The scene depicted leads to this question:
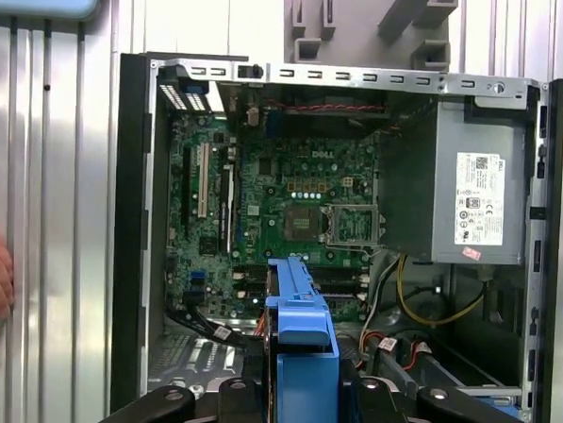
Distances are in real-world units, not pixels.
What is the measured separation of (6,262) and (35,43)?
0.875 feet

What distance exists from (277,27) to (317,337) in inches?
17.21

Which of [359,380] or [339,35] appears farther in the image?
[339,35]

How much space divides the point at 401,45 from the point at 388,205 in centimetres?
20.8

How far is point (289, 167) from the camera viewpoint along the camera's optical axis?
0.450 metres

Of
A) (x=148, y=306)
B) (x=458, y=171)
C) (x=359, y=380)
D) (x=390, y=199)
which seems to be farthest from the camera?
(x=390, y=199)

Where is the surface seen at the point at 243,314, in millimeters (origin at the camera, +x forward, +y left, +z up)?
(443, 45, -123)

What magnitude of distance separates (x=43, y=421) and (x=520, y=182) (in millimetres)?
586

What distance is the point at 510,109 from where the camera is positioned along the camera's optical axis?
0.312 metres

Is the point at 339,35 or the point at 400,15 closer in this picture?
the point at 400,15

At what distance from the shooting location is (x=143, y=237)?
28.9 centimetres

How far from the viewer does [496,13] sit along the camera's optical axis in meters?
0.489

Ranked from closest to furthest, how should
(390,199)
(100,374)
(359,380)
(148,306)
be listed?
(359,380)
(148,306)
(390,199)
(100,374)

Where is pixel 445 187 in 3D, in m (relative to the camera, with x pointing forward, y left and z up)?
(0.318, -0.138, 0.020)

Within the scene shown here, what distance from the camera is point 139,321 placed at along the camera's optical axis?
289 mm

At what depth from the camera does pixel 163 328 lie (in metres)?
0.420

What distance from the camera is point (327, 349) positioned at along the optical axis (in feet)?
0.435

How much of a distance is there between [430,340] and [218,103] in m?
0.359

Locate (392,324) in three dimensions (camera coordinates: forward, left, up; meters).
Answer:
(0.463, -0.137, -0.139)

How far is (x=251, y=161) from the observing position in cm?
44.7

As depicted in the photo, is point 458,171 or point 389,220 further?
point 389,220

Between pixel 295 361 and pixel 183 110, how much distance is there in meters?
0.370

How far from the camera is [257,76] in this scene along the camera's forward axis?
292 mm
